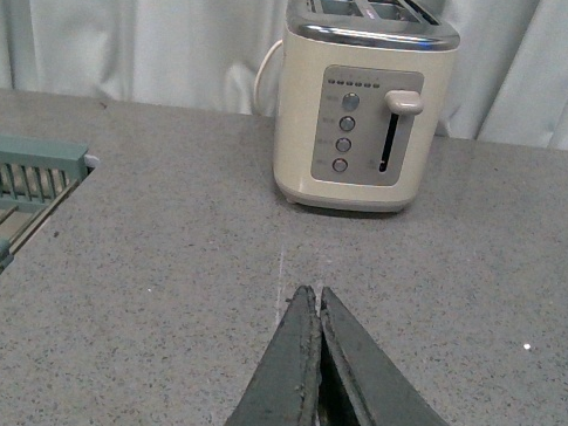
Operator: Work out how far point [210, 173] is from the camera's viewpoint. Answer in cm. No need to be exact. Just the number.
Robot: 55
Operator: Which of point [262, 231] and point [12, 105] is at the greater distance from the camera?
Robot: point [12, 105]
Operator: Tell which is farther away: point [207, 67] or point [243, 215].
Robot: point [207, 67]
